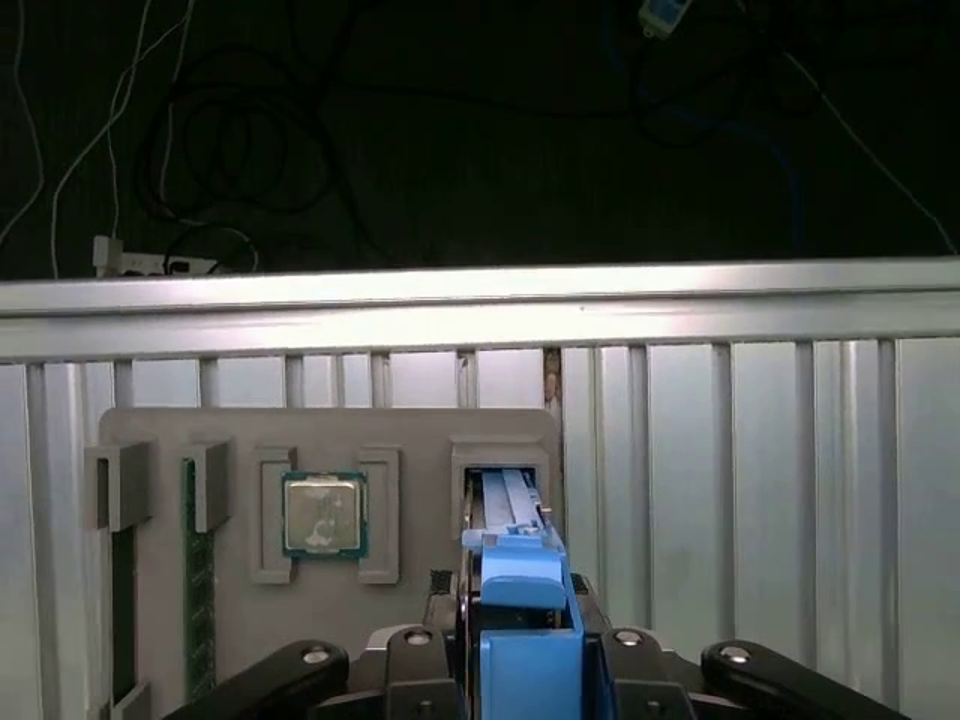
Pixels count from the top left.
1. For a two-finger grasp, how wide is the square silver processor chip?
A) 2 cm
B) 4 cm
B)
2. Report the point-to-point distance between the grey plastic fixture tray at (407,435) and the green memory stick at (188,578).
A) 21 cm
B) 11 cm
B)
3. Compute the depth of the square silver processor chip in camera coordinates.
A) 26 cm
B) 16 cm
C) 41 cm
A)
